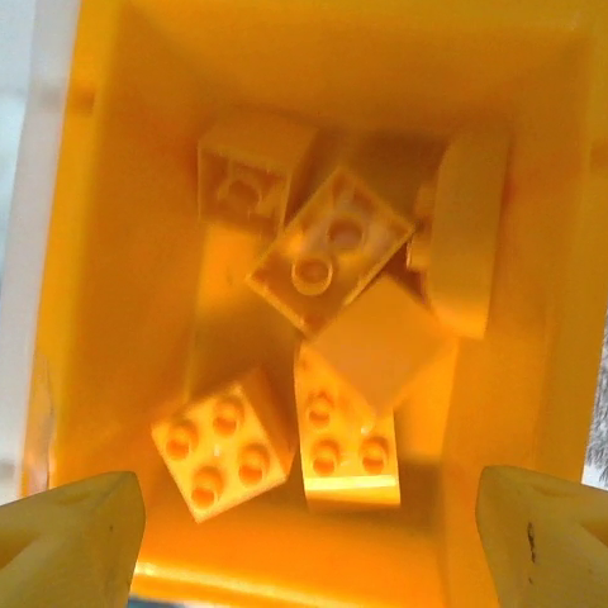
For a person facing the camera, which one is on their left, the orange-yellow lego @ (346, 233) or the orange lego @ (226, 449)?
The orange-yellow lego
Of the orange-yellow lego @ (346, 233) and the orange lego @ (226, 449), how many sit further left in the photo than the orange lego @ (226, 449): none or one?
None
